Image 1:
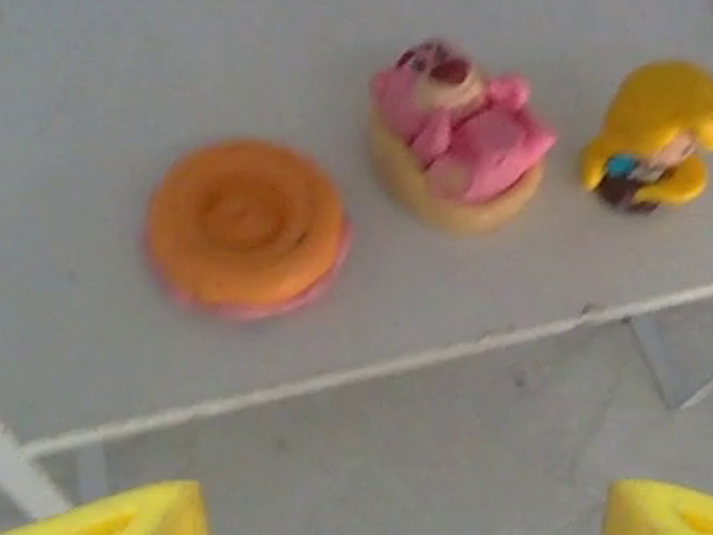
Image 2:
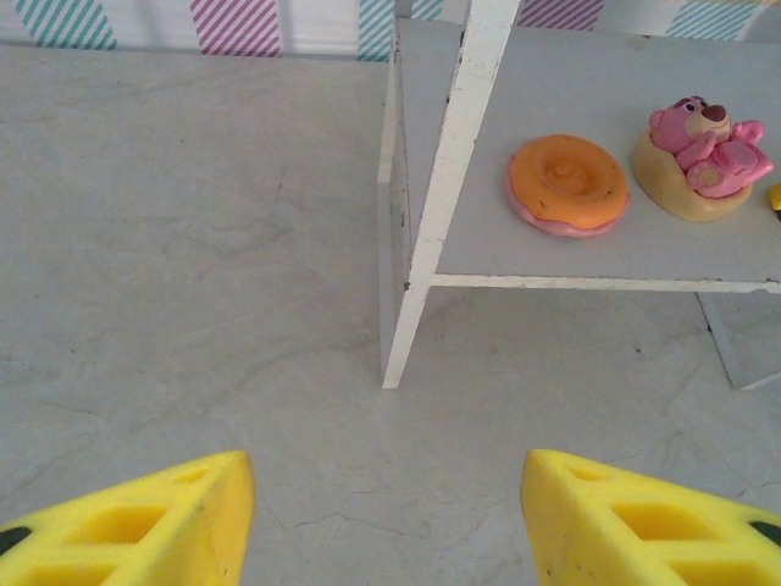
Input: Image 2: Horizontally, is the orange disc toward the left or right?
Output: Right
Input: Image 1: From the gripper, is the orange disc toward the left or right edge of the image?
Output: Left
